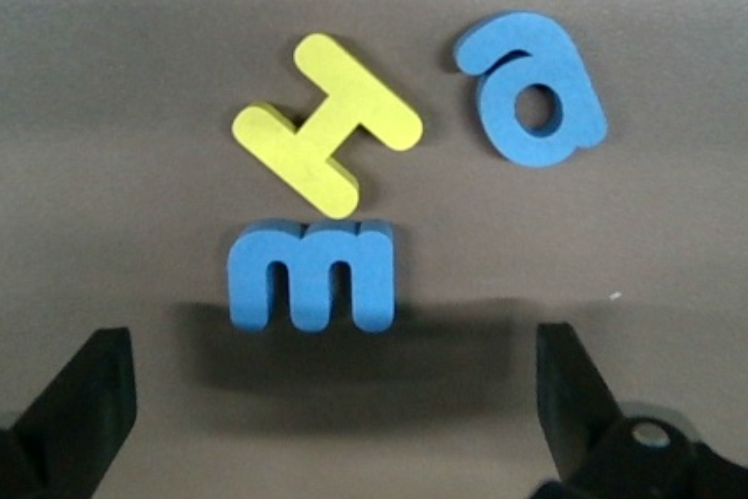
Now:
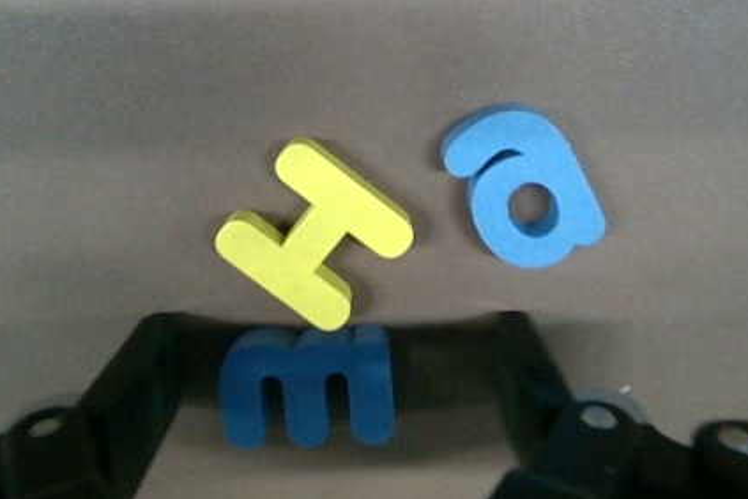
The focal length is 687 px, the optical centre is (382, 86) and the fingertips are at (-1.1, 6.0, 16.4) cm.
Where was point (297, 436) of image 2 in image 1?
[300, 321]
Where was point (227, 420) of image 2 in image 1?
[233, 302]
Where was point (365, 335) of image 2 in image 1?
[370, 227]
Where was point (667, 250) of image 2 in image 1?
[663, 161]
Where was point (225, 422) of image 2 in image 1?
[231, 304]
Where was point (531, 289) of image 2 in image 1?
[532, 192]
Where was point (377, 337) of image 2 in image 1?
[381, 229]
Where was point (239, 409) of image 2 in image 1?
[245, 291]
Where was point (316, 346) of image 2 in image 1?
[323, 236]
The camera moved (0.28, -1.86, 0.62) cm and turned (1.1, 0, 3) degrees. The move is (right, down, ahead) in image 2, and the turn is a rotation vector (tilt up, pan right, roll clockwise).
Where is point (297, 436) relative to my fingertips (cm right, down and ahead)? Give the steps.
Match in image 1: (300, 321)
Lens distortion: small
Corrected for the turn = (300, 321) rotated by (-1.1, 0, -3) degrees = (312, 340)
Parallax in y = 340 − 436 = -96 px
Pixels from centre = 340 − 86 = 254 px
Depth = (focal length × move down − pixels from centre × move ahead) / parallax = (687 × (-1.86) − 254 × 0.62) / (-96) = (-1277.82 − 157.48) / (-96) = -1435.3 / (-96) = 15.0 cm
Right of the camera = (x − centre x) × depth / focal length = (297 − 382) × 15.0 / 687 = -1.9 cm
Down from the camera = (y − centre y) × depth / focal length = (436 − 86) × 15.0 / 687 = 7.6 cm
Offset = (right, down, depth) − fingertips = (-1.9, 7.6, 15.0) − (-1.1, 6.0, 16.4) = (-0.8, 1.6, -1.4) cm
Between the fingers? maybe
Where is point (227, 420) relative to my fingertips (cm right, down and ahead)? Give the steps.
Match in image 1: (233, 302)
Lens distortion: small
Corrected for the turn = (233, 302) rotated by (-1.1, 0, -3) degrees = (244, 324)
Parallax in y = 324 − 420 = -96 px
Pixels from centre = 324 − 86 = 238 px
Depth = (focal length × move down − pixels from centre × move ahead) / parallax = (687 × (-1.86) − 238 × 0.62) / (-96) = (-1277.82 − 147.56) / (-96) = -1425.38 / (-96) = 14.8 cm
Right of the camera = (x − centre x) × depth / focal length = (227 − 382) × 14.8 / 687 = -3.3 cm
Down from the camera = (y − centre y) × depth / focal length = (420 − 86) × 14.8 / 687 = 7.2 cm
Offset = (right, down, depth) − fingertips = (-3.3, 7.2, 14.8) − (-1.1, 6.0, 16.4) = (-2.2, 1.2, -1.6) cm
Between the fingers? maybe
